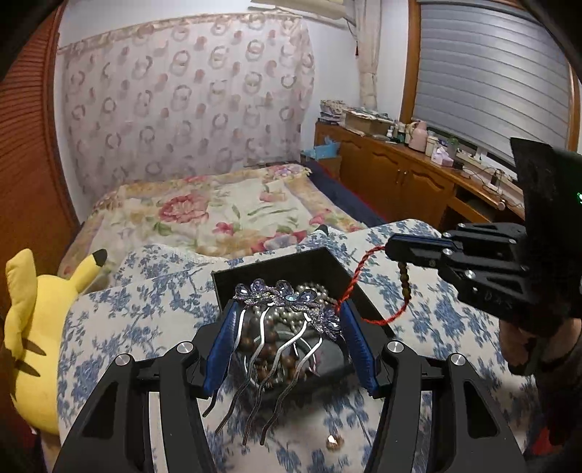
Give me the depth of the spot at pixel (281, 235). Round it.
82 centimeters
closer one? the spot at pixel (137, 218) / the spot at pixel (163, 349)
the spot at pixel (163, 349)
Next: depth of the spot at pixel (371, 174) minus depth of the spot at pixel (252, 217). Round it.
67 centimeters
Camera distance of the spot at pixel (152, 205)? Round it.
99 centimeters
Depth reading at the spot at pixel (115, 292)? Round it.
24 centimeters
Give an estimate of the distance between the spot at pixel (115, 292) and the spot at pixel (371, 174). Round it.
174 centimeters
